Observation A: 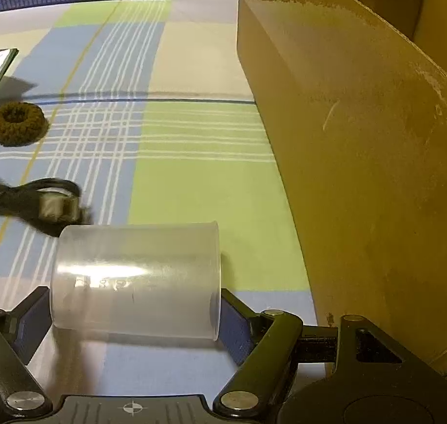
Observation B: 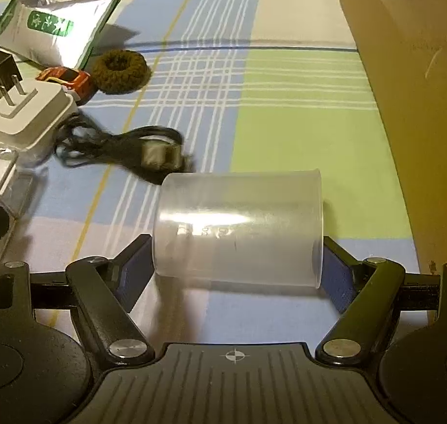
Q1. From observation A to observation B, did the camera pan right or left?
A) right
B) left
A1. B

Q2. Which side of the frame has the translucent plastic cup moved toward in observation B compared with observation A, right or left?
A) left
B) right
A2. B

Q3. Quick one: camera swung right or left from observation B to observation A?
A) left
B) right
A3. B

